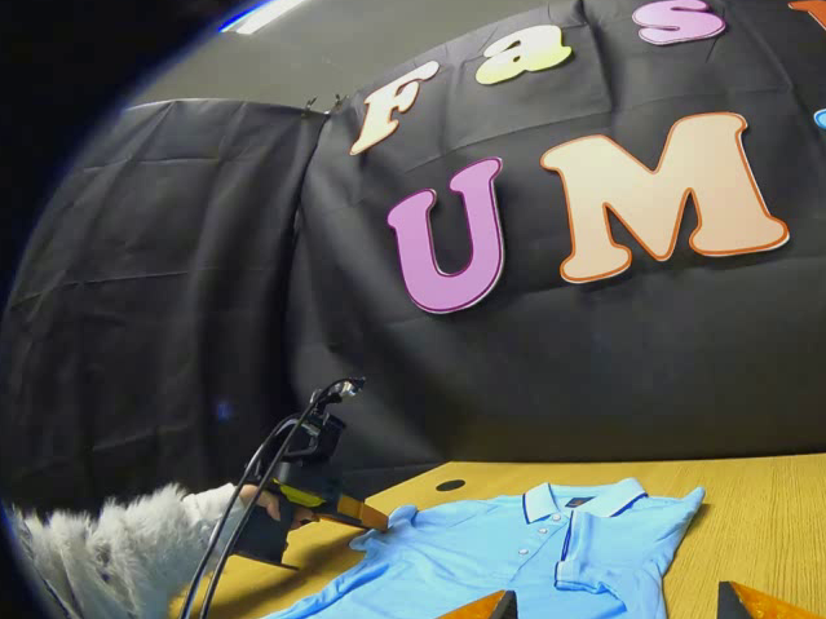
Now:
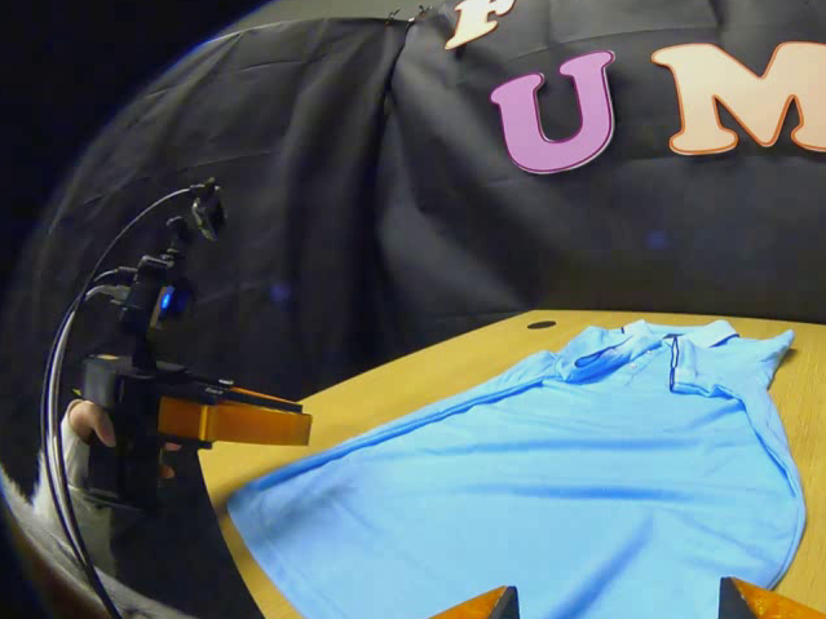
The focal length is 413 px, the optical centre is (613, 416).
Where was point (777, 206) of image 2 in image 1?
[681, 331]
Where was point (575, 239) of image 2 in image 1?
[477, 385]
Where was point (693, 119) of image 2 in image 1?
[584, 237]
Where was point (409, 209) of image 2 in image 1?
[319, 349]
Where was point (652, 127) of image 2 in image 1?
[542, 250]
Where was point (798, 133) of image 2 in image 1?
[696, 237]
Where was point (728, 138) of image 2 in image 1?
[621, 257]
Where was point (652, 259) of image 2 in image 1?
[555, 403]
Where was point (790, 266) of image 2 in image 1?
[702, 398]
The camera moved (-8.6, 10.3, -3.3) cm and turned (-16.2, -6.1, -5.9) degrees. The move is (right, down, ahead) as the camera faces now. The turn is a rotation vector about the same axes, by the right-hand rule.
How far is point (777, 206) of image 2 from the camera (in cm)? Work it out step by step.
Match in image 1: (681, 331)
Lens distortion: too large to triangulate
Estimated depth ≈ 57.5 cm
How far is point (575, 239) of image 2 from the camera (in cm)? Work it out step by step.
Match in image 1: (477, 385)
Lens distortion: too large to triangulate
Estimated depth ≈ 76.6 cm
